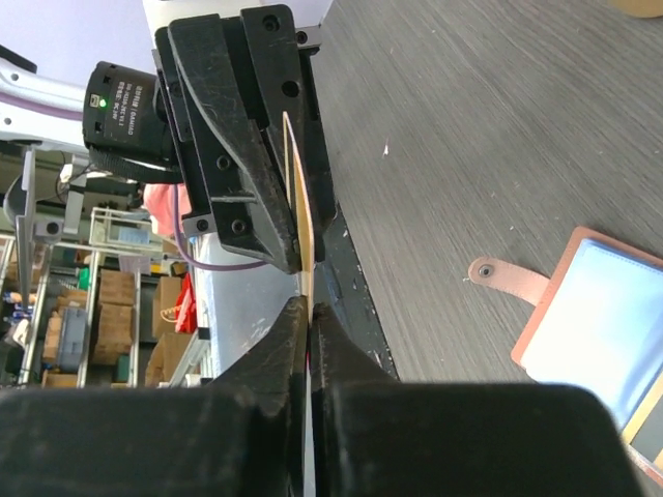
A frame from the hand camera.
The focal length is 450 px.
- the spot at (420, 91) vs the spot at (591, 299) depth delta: 19 cm
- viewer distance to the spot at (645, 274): 25 cm
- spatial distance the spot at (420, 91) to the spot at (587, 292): 27 cm
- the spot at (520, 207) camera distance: 34 cm
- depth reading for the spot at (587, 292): 28 cm
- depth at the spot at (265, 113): 18 cm
